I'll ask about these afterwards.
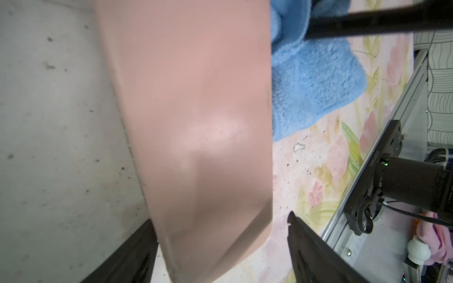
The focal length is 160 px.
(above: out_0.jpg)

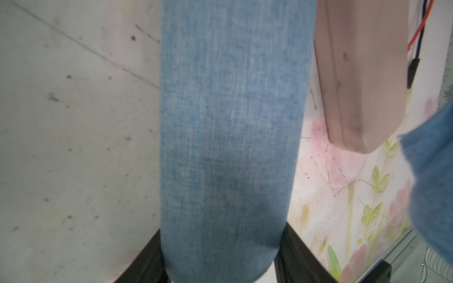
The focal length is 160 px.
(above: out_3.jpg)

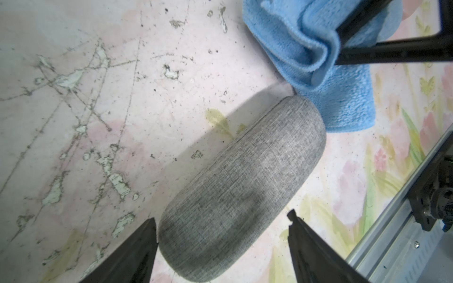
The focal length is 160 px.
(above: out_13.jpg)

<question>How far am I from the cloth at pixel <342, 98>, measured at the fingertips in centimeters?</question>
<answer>approximately 13.4 cm</answer>
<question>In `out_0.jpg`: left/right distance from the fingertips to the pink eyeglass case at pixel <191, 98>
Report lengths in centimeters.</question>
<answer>1.3 cm to the left</answer>
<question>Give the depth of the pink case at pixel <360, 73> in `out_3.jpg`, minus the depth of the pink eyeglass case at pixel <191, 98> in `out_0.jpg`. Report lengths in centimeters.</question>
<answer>3.9 cm</answer>
